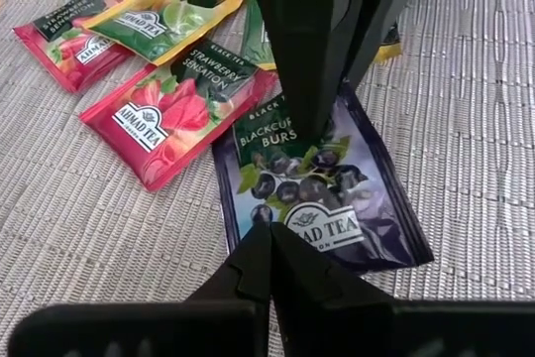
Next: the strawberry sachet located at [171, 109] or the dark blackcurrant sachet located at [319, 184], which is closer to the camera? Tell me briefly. Should be the dark blackcurrant sachet.
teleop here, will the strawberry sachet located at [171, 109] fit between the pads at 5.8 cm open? No.
